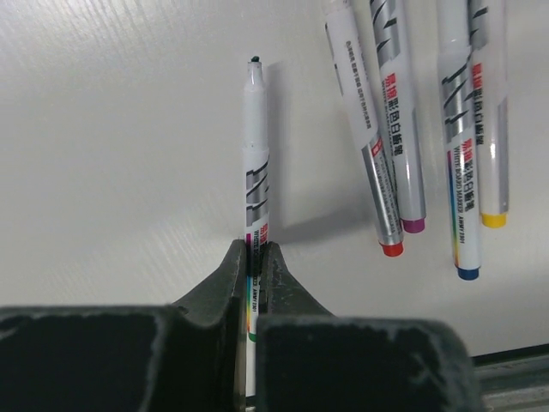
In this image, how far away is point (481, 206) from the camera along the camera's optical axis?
13.7 cm

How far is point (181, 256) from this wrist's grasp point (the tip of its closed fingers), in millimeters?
46

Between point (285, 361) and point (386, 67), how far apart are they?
0.11m

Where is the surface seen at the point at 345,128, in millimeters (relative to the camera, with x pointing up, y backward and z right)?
(31, -130, 28)

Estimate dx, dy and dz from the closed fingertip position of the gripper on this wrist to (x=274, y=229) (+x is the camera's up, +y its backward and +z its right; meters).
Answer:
(0.009, -0.001, -0.001)

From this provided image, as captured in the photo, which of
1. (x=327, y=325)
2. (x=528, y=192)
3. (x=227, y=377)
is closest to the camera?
(x=327, y=325)

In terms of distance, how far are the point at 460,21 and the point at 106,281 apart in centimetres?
18.4

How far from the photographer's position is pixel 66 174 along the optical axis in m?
0.14

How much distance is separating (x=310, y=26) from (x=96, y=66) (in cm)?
7.9

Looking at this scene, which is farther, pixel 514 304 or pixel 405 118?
pixel 514 304

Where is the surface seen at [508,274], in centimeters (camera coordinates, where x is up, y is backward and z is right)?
(-3.2, -16.0, 11.3)

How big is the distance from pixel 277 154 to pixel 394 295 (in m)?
0.09

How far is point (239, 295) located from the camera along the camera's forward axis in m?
0.09

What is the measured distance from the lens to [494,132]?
122mm

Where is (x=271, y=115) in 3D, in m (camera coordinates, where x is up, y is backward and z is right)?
(0.035, -0.128, -0.001)

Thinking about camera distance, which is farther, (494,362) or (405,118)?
(494,362)

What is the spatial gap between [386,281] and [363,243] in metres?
0.03

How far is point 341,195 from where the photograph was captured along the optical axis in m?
0.14

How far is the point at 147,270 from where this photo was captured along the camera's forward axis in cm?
16.4

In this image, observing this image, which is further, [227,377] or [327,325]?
[227,377]

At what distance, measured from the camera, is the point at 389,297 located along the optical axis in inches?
6.59

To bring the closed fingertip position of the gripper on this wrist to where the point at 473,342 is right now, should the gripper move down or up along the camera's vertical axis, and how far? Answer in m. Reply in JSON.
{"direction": "down", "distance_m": 0.055}

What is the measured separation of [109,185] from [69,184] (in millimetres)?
17

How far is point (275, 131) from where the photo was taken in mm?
131

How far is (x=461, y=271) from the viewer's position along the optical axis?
0.496ft

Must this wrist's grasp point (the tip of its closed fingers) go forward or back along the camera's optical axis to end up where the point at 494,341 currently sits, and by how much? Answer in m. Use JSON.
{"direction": "forward", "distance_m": 0.031}

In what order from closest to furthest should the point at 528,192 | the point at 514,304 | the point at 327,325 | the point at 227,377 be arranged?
1. the point at 327,325
2. the point at 227,377
3. the point at 528,192
4. the point at 514,304
